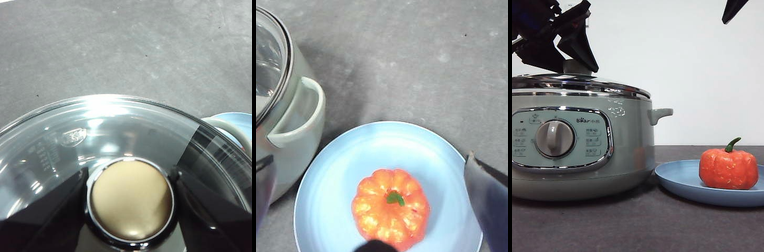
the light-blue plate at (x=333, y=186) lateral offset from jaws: left: 0.044 meters
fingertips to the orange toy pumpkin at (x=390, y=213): right: 0.019 meters; down: 0.124 meters; forward: 0.111 meters
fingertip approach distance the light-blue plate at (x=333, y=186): 0.185 meters
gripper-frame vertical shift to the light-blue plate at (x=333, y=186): down: 0.149 meters
